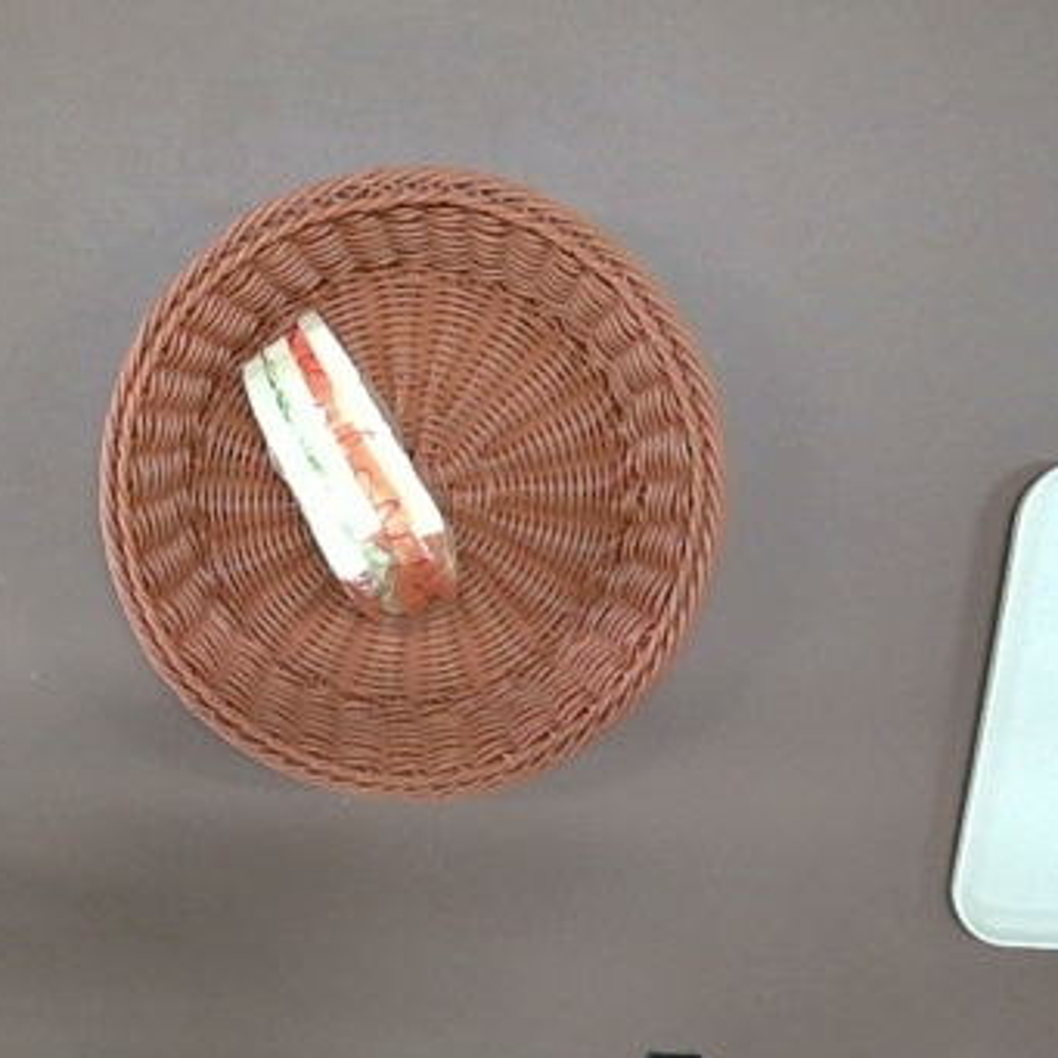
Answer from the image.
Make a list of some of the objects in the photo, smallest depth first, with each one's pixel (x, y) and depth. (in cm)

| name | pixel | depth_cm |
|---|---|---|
| packaged bread | [373, 522] | 51.0 |
| brown wicker basket | [560, 411] | 60.3 |

